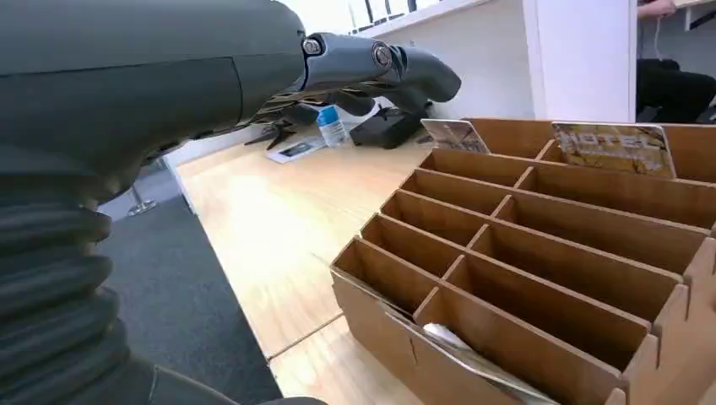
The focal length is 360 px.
Query: Depth to the spot at pixel column 686, row 353, please. I need it in cm. No need to be exact. Use a full sentence.
Result: Relative to the camera, the spot at pixel column 686, row 353 sits at a depth of 17 centimetres.
Query: Depth to the spot at pixel column 641, row 367, please. I need it in cm. No need to be exact. Use a full sentence.
Result: Relative to the camera, the spot at pixel column 641, row 367 sits at a depth of 14 centimetres.
Query: Depth to the spot at pixel column 426, row 353, please. I need it in cm. No need to be exact. Use a full sentence.
Result: Relative to the camera, the spot at pixel column 426, row 353 sits at a depth of 20 centimetres.
